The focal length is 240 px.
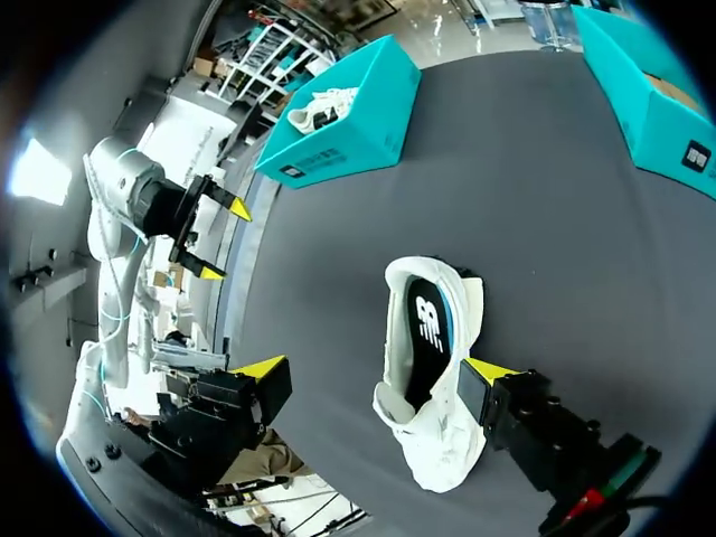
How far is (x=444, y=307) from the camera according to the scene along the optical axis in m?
0.217

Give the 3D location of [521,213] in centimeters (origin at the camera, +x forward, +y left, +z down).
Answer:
(24.6, -18.2, -7.8)

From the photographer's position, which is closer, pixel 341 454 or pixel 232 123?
pixel 341 454

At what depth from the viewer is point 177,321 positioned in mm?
2930

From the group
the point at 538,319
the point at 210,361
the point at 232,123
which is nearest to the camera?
the point at 538,319

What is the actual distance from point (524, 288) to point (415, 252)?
0.524 feet

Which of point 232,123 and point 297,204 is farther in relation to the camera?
point 232,123

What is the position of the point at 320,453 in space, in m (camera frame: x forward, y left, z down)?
(0.372, 0.113, 0.366)

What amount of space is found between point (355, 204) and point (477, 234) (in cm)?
24.6

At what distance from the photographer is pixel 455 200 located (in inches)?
12.09

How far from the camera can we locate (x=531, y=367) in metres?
0.208

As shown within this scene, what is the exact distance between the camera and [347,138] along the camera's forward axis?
33.4 centimetres

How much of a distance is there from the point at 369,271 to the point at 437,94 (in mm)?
384

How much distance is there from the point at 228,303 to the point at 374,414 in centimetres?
97.3

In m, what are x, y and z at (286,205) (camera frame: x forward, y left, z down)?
(0.628, 0.258, -0.203)

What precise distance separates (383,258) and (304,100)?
58.4cm

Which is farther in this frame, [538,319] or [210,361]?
[210,361]

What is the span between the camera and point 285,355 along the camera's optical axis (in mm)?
491

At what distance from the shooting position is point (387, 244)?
36.9 cm

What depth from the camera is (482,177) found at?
28.5 centimetres

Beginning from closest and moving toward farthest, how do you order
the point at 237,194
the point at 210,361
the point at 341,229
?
the point at 341,229
the point at 237,194
the point at 210,361

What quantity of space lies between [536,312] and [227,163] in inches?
185.52

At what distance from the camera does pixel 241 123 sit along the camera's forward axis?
2580 mm
